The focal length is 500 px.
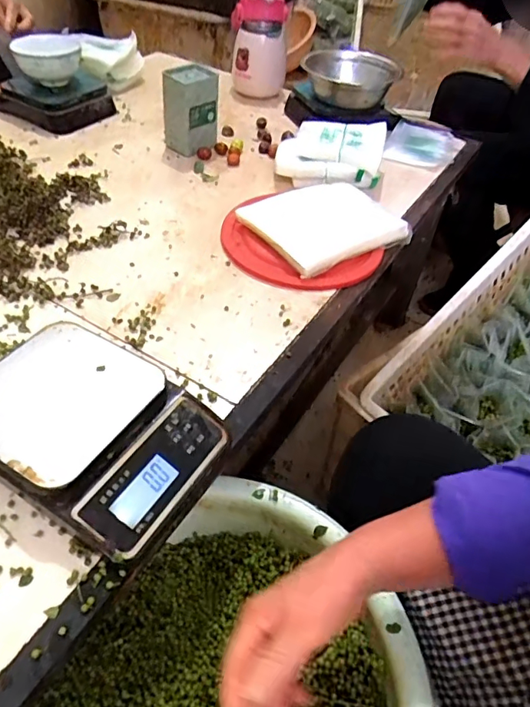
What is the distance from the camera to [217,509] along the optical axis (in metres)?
0.536

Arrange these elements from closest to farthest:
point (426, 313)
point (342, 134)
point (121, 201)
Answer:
point (121, 201)
point (342, 134)
point (426, 313)

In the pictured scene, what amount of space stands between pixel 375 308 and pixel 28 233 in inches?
31.23

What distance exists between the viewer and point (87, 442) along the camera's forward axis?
0.414 metres

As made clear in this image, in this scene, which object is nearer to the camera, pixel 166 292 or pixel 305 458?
pixel 166 292

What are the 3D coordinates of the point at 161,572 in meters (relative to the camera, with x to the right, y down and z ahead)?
(-0.110, 0.233, 0.527)

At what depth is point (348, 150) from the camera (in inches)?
32.33

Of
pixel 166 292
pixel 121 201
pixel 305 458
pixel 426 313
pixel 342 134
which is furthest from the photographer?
pixel 426 313

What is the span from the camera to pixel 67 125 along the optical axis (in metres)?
0.926

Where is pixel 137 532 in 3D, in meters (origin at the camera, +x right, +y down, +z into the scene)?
(-0.102, 0.143, 0.398)

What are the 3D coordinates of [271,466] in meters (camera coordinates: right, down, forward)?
(0.013, 0.222, 0.975)

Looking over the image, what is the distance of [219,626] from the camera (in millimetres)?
486

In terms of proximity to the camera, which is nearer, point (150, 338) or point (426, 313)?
point (150, 338)

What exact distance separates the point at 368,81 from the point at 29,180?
71.7 centimetres

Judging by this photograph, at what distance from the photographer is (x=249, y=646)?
1.105 ft

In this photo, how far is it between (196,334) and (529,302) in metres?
0.506

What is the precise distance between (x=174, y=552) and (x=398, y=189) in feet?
2.295

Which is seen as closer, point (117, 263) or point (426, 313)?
point (117, 263)

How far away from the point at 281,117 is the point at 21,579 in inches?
39.19

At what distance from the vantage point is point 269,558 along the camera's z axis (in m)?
0.512

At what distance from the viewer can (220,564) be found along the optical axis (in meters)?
0.518

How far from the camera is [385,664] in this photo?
42.0 cm

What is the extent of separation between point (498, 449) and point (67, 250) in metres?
0.654
